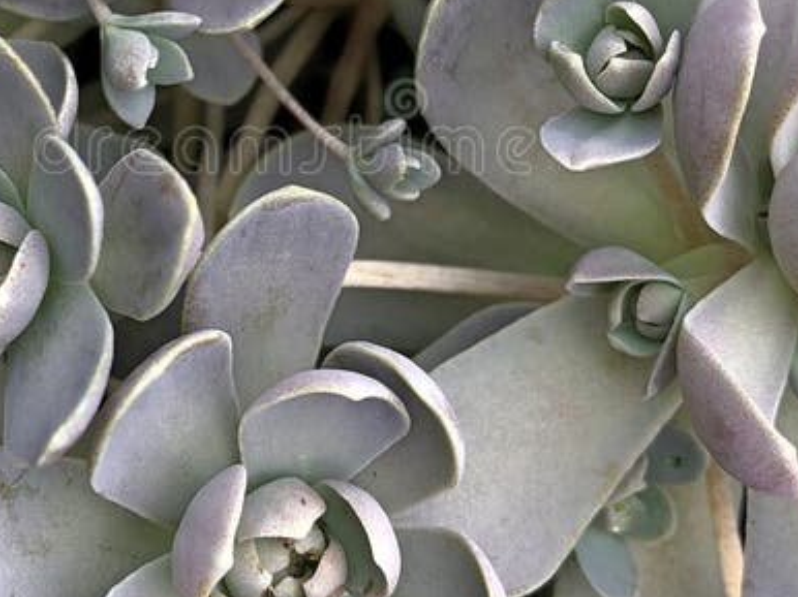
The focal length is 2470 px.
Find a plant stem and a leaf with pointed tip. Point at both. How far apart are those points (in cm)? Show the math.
Plant stem: pixel (453, 279), depth ≈ 34.5 cm
Leaf with pointed tip: pixel (36, 550), depth ≈ 31.3 cm
Difference in the image plane ≈ 6.4 cm
Depth difference = 34.5 - 31.3 = 3.2 cm
Distance = sqrt(difference in the image plane^2 + depth difference^2) = sqrt(6.4^2 + 3.2^2) = 7.2 cm
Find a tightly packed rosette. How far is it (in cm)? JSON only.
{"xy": [249, 544], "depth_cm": 31.3}
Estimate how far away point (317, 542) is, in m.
0.316
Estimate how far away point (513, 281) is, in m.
0.352
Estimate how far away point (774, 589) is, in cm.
33.9
